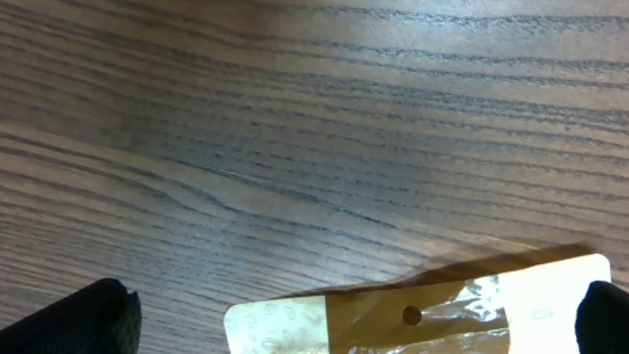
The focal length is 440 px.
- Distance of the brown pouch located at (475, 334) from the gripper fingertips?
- 0.099 meters
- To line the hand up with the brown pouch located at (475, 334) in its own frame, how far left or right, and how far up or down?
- right: 0.052 meters; down: 0.067 meters
